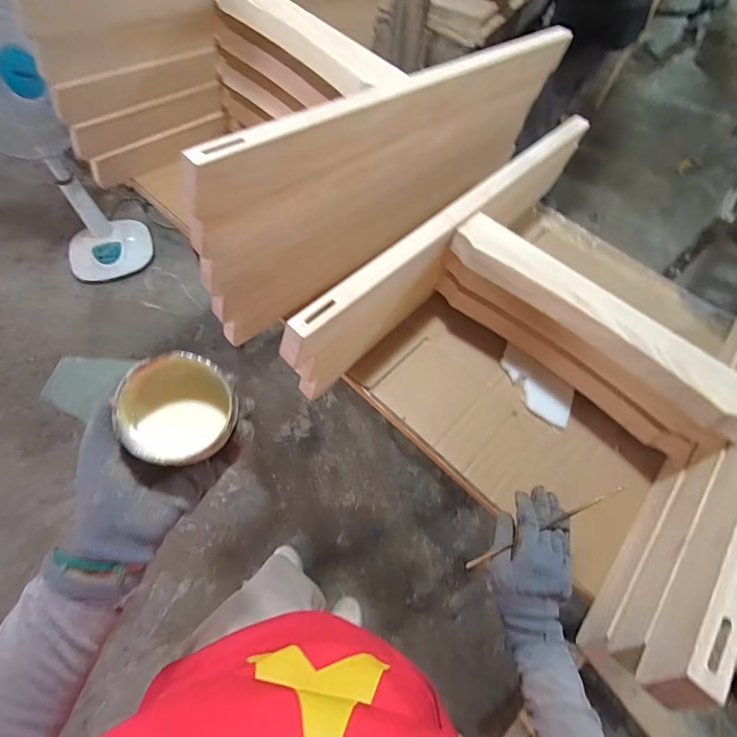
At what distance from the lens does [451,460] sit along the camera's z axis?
579 millimetres

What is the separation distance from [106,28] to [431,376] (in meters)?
0.804

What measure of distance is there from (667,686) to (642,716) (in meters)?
1.074

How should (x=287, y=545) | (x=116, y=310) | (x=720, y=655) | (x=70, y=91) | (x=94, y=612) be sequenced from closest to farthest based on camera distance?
(x=94, y=612)
(x=720, y=655)
(x=70, y=91)
(x=287, y=545)
(x=116, y=310)

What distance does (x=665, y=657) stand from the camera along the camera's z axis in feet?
1.140

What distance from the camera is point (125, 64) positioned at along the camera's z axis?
2.318 feet

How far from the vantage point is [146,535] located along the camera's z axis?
27.7 centimetres

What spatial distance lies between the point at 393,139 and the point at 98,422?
523mm

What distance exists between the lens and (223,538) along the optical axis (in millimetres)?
1251

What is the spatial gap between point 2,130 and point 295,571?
165.0 centimetres

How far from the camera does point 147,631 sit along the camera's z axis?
108.8 cm

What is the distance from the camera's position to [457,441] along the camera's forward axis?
1.951 ft

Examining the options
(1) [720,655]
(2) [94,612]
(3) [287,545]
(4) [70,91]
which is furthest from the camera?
(3) [287,545]

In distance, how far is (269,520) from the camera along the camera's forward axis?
1.283m

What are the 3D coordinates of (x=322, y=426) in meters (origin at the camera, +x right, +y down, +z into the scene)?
(-0.168, 0.215, 1.433)

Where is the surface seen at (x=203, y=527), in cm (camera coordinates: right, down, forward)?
(-53.5, 51.5, 125.7)

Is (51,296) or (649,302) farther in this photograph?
(51,296)

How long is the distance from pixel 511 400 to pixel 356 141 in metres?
0.448

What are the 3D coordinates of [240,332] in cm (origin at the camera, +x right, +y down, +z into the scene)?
(-21.0, -5.9, 63.6)

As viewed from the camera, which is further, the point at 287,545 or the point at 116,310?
the point at 116,310

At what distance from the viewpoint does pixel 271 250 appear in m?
0.559

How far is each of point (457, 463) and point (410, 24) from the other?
4.504ft

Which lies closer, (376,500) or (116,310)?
(376,500)
